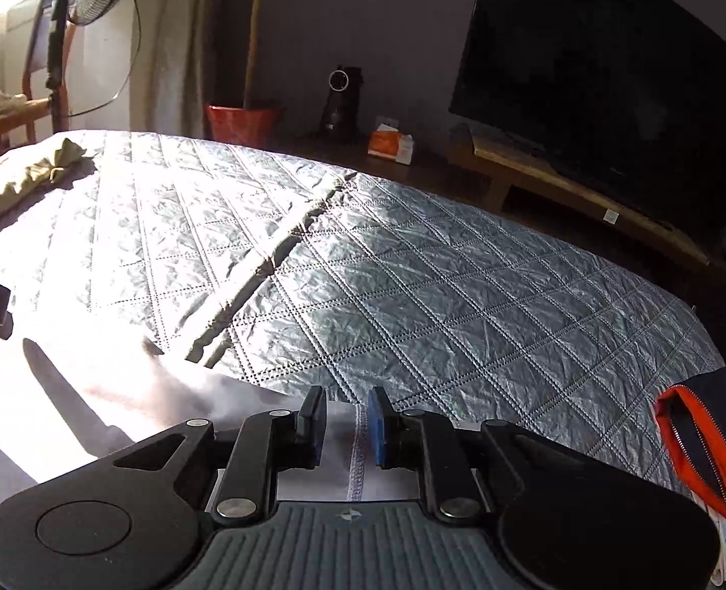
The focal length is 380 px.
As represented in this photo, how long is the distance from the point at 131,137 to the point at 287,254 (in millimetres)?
466

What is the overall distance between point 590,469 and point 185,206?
16.31 inches

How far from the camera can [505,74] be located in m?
0.840

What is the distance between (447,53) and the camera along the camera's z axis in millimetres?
973

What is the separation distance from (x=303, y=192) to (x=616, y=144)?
954 millimetres

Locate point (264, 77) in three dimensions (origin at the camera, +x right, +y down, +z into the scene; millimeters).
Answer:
(-313, -713, 1059)

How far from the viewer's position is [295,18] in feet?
3.267

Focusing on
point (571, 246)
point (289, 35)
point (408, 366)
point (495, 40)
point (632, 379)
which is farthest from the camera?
point (289, 35)

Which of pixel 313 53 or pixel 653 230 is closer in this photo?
pixel 653 230

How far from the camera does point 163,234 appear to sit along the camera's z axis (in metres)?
0.322

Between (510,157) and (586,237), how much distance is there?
0.295m

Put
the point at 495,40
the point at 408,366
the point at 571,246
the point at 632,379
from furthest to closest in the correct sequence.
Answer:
the point at 495,40
the point at 571,246
the point at 632,379
the point at 408,366

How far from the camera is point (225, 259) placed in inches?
12.13

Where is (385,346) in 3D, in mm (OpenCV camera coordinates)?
(16, 36, 264)

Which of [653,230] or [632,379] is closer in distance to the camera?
[632,379]

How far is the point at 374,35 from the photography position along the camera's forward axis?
98.6 cm

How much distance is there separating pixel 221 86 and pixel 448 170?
2.595 feet

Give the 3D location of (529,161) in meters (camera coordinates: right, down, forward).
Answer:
(0.440, -0.356, 0.892)

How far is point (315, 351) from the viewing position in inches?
9.73

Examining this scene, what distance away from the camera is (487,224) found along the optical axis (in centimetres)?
46.0

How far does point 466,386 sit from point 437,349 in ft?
0.121

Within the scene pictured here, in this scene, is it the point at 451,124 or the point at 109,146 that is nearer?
the point at 109,146

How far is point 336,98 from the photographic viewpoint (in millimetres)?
1032
